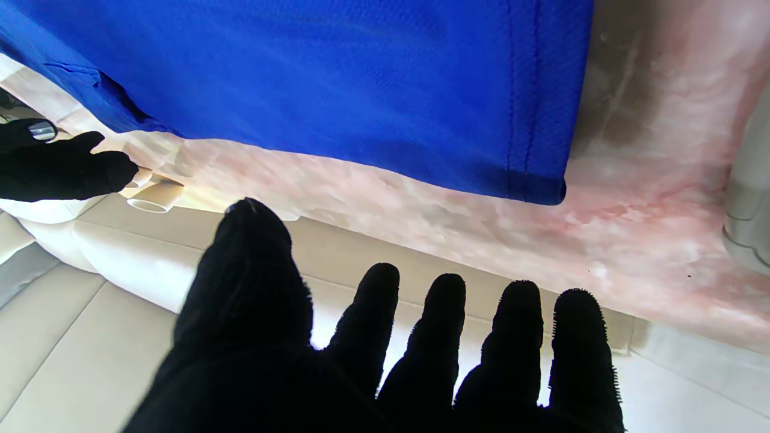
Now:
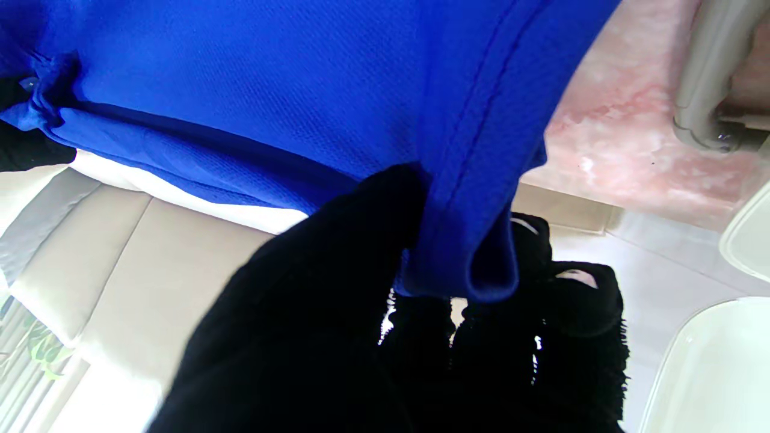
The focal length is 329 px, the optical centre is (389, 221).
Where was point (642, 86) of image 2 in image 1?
[671, 185]
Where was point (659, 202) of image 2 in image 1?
[699, 320]
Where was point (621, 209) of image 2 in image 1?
[646, 322]
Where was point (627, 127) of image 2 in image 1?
[652, 233]
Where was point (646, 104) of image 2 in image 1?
[678, 207]
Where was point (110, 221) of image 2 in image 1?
[54, 305]
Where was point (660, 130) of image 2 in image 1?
[698, 239]
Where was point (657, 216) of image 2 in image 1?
[697, 335]
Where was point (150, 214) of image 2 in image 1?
[98, 299]
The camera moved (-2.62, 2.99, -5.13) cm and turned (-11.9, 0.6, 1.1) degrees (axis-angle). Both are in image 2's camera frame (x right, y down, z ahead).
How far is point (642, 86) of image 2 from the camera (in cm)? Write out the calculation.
In image 1: (671, 185)
Lens distortion: small
With the camera's turn undone = (671, 185) rotated by (11.9, -0.6, -1.1) degrees = (677, 108)
Disparity in x = 677 - 642 = 35 px
Pixels from centre = 677 - 389 = 288 px
Depth = (focal length * move right - pixels from centre * move ahead) / disparity = (329 * (-2.62) - 288 * (-5.13)) / 35 = (-861.98 - (-1477.44)) / 35 = 615.46 / 35 = 17.6 cm
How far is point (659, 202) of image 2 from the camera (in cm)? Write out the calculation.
In image 1: (699, 320)
Lens distortion: small
With the camera's turn undone = (699, 320) rotated by (11.9, -0.6, -1.1) degrees = (682, 243)
Disparity in y = 243 - 202 = 41 px
Pixels from centre = 243 - 221 = 22 px
Depth = (focal length * move down - pixels from centre * move ahead) / disparity = (329 * 2.99 - 22 * (-5.13)) / 41 = (983.71 - (-112.86)) / 41 = 1096.57 / 41 = 26.7 cm
